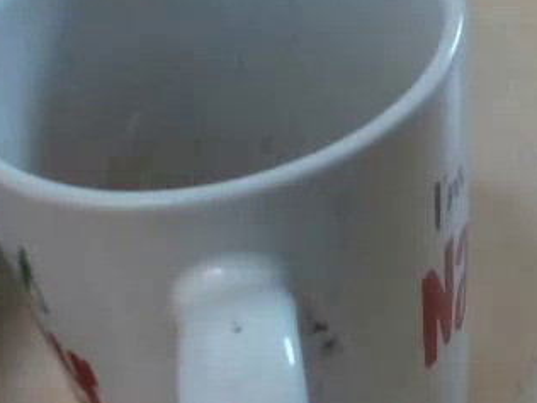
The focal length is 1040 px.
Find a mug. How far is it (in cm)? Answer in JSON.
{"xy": [204, 111], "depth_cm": 21.3}
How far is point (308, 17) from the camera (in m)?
0.198
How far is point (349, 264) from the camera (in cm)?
15.2
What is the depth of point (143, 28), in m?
0.199
